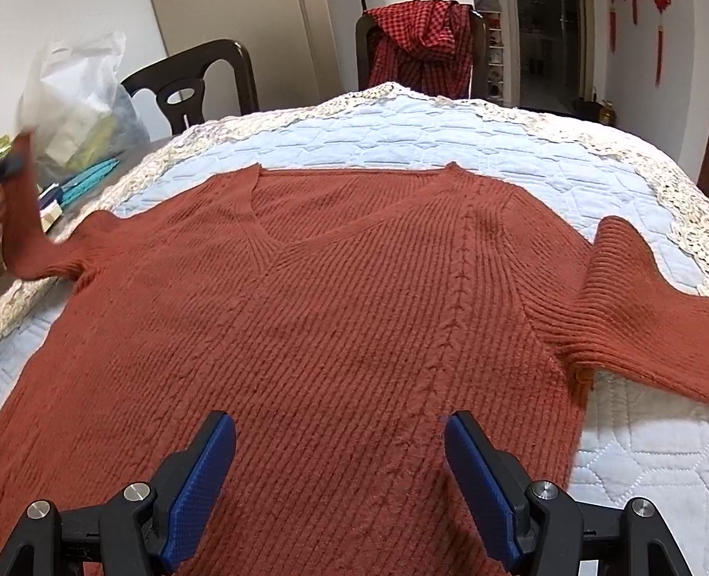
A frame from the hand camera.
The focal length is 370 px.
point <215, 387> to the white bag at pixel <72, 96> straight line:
85.4 cm
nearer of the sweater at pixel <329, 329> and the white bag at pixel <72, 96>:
the sweater
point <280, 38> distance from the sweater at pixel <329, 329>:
108.9 cm
